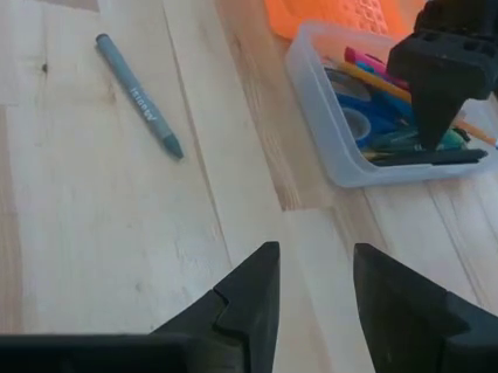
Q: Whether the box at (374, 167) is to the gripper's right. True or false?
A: True
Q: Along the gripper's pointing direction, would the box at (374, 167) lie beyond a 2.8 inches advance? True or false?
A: True
